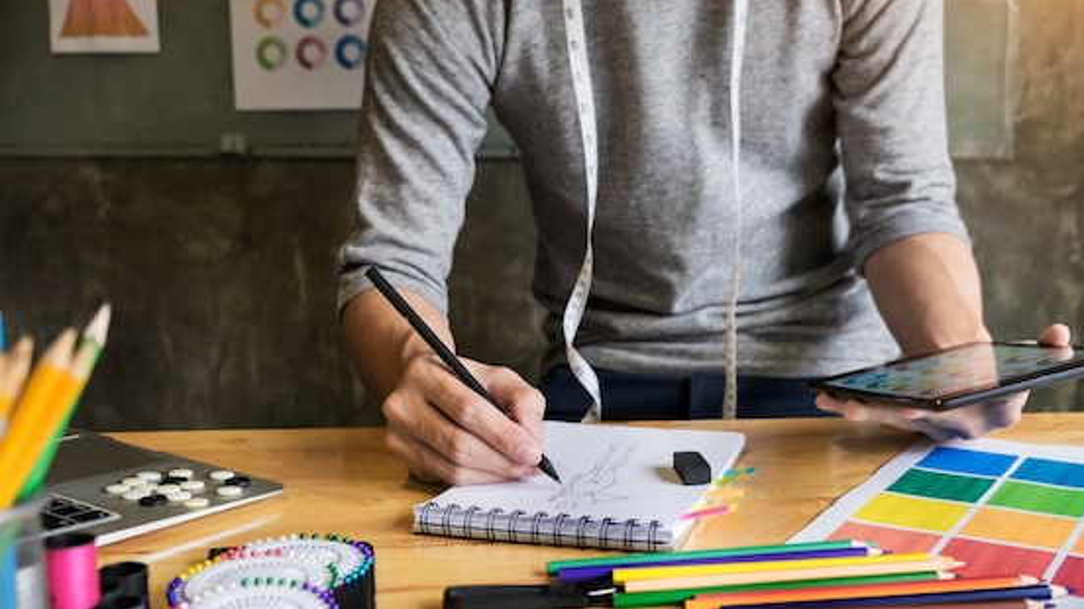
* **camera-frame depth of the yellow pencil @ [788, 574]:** 849 millimetres
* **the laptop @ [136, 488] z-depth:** 1013 millimetres
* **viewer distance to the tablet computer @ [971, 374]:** 1074 millimetres
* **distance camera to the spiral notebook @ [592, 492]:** 993 millimetres
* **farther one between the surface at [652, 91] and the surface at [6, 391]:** the surface at [652, 91]
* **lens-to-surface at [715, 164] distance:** 1408 millimetres
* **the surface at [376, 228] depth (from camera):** 1297 millimetres
